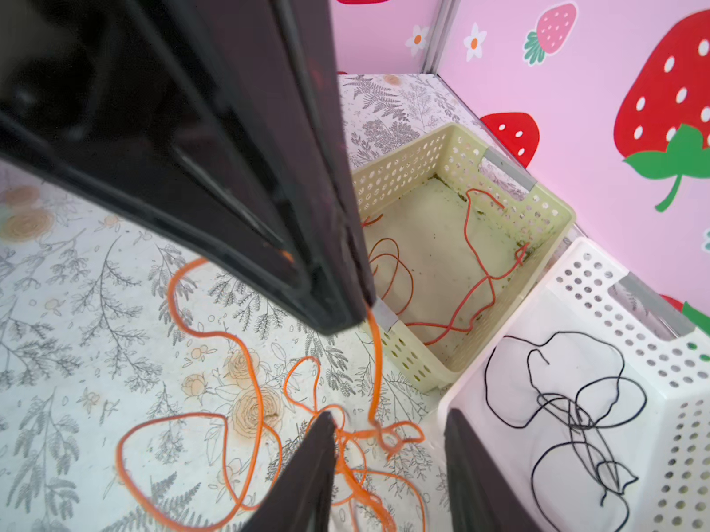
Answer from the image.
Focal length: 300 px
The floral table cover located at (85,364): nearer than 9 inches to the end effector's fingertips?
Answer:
no
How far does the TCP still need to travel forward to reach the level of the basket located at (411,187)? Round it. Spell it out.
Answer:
fifteen inches
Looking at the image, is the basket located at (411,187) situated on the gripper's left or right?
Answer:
right
